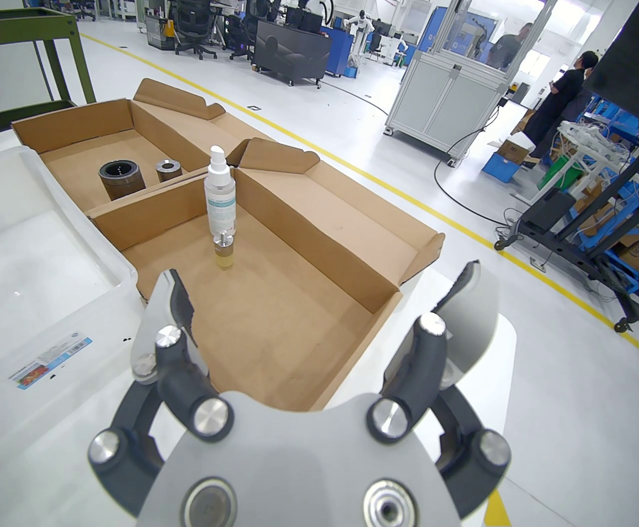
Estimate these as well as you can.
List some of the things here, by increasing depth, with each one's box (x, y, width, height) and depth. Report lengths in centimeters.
- small metal ring: [182, 478, 55, 49]; 4.4 cm
- white spray bottle: [204, 146, 32, 90]; 30.8 cm
- small glass bottle: [214, 231, 20, 39]; 31.6 cm
- dark metal cylinder: [99, 160, 47, 41]; 32.1 cm
- open cardboard box: [90, 139, 354, 271]; 36.7 cm
- dark metal cylinder: [156, 159, 26, 23]; 38.2 cm
- open cardboard box: [12, 79, 257, 134]; 44.9 cm
- blue plastic crate: [482, 153, 38, 30]; 264.7 cm
- black office chair: [174, 0, 43, 60]; 317.1 cm
- black office chair: [230, 0, 51, 60]; 331.2 cm
- black office chair: [224, 15, 29, 45]; 371.9 cm
- blue plastic crate: [343, 67, 14, 11]; 484.4 cm
- black office chair: [369, 32, 13, 29]; 627.8 cm

